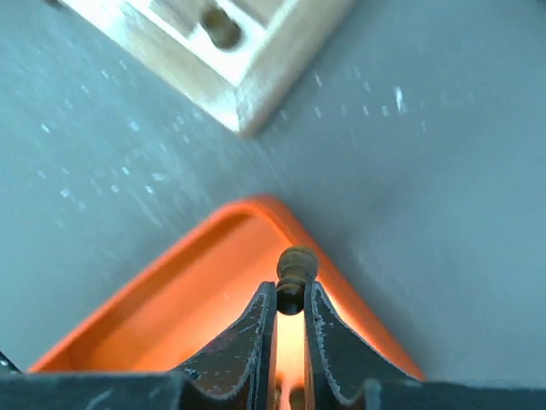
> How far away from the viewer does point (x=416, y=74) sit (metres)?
Maybe 0.260 m.
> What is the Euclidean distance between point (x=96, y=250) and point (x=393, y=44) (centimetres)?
Just about 22.7 cm.
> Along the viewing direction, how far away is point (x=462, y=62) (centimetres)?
Close to 25.6 cm.
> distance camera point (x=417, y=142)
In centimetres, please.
Maybe 26.4 cm.
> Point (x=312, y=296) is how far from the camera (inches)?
I'd estimate 4.9 in.
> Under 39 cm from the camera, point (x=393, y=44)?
yes
